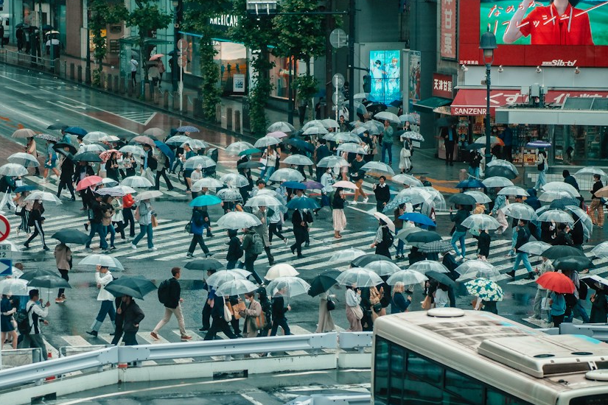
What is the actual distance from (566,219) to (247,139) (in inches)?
1244

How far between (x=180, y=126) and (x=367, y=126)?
12695 millimetres

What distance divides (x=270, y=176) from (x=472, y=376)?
29.5 meters

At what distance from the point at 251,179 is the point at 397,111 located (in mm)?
22892

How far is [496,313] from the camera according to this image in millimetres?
37519

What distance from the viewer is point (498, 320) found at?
24766 mm

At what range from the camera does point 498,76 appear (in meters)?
69.3

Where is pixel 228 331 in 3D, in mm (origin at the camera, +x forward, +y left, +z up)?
(34802, 1614, -2782)

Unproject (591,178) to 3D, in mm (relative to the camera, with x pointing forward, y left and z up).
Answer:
(59045, -10299, 854)

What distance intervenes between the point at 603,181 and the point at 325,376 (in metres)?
27.9

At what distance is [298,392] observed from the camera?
3072cm

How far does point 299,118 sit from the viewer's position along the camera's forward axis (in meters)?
77.5

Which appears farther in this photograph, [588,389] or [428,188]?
[428,188]

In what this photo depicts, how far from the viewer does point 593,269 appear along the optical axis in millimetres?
45061

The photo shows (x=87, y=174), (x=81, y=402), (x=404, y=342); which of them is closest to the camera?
(x=404, y=342)

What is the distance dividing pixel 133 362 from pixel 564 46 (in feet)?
133

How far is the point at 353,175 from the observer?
5594 cm

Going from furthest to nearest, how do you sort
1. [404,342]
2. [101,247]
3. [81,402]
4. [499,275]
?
[101,247]
[499,275]
[81,402]
[404,342]

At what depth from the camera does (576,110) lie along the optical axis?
2481 inches

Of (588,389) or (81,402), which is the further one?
(81,402)

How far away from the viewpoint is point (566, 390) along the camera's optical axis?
20.5m

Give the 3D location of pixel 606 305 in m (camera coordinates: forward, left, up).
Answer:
(35.95, -6.60, -2.27)
